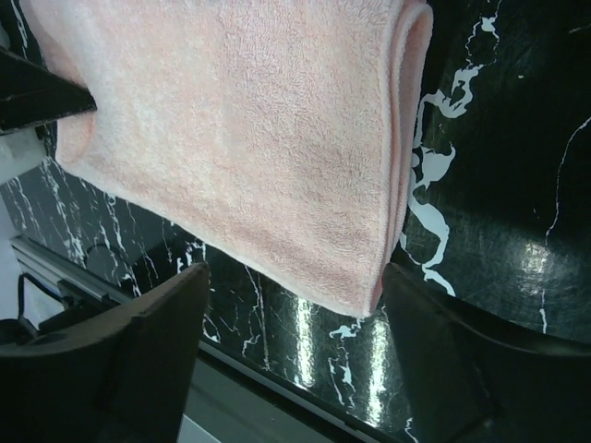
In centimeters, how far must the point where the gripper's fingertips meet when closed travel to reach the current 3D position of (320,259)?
6.3

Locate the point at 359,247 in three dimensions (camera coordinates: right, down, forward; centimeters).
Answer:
(3.2, 1.2, 19.4)

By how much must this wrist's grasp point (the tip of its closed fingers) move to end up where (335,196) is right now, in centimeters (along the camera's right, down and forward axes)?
(2.1, -3.5, 4.1)

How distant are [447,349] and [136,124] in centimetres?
26.5

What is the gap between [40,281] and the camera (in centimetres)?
66.0

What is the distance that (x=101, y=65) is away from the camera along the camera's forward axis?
0.874 feet

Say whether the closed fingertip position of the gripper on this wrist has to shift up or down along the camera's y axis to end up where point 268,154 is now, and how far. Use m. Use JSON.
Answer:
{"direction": "up", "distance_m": 0.059}

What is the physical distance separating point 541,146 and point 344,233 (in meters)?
0.096

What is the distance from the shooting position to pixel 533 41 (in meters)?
0.134

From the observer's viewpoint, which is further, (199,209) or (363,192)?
(199,209)

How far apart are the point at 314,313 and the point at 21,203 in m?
0.553

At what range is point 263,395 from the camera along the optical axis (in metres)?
0.341

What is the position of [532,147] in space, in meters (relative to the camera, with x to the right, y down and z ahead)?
(0.095, -0.032, 0.146)

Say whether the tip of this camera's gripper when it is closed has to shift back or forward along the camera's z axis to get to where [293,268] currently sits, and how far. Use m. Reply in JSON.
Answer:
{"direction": "forward", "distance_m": 0.077}

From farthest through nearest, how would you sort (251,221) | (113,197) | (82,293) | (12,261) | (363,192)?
(12,261) → (82,293) → (113,197) → (251,221) → (363,192)

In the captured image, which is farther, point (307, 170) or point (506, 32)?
point (307, 170)

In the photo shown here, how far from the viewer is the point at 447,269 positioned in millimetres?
187

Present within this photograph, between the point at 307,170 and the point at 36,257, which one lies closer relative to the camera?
the point at 307,170

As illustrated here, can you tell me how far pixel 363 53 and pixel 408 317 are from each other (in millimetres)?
107

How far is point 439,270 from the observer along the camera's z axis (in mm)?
190

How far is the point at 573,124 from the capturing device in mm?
136

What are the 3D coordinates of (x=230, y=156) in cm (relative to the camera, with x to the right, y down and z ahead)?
(-4.2, -4.2, 22.2)

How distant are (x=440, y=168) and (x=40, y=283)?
2.448 feet

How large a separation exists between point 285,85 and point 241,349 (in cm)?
24.5

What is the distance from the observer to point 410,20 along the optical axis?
133mm

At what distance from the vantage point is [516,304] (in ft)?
0.565

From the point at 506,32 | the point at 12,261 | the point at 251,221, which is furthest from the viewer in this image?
the point at 12,261
